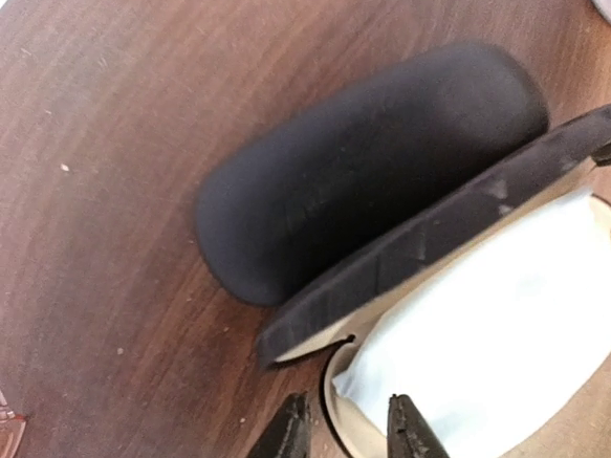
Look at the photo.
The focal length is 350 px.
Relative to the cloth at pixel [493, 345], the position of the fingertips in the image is lower.
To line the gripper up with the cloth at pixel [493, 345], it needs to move 2.1 in right.
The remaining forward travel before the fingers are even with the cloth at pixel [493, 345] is 1.1 in.
